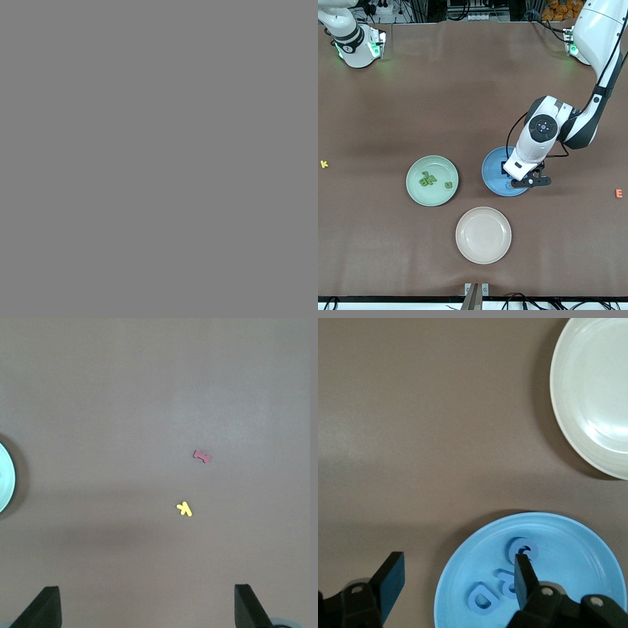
So how far is the point at [123, 570] from the dark red letter near [202, 456]? -> About 28.3cm
I'd like the distance from the camera to the dark red letter near [202, 456]. -> About 57.9cm
How far off is the point at [50, 571] from whoever took this picture? -> About 61.4cm
Depth reading at the point at [20, 386]? -> About 58.3cm
Give the depth of the point at [123, 570] relative to the camera. -> About 60.9cm
The point at [11, 459] is how far from the camera? -> About 59.6cm
Range to the point at [91, 392]? -> About 57.8cm
